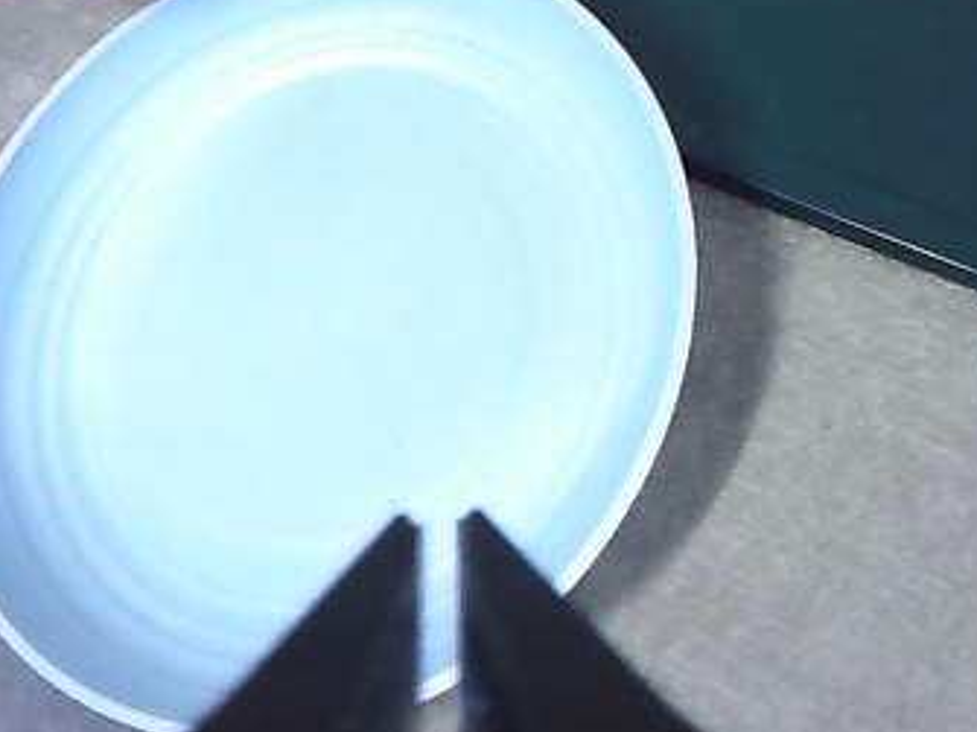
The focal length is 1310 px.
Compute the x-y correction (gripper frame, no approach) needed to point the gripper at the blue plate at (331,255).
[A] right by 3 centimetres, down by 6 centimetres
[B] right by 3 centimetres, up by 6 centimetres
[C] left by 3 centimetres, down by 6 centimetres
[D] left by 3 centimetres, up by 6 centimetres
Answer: C
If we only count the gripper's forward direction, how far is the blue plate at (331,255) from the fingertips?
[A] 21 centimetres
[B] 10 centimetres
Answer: A
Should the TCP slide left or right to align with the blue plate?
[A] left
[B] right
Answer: A
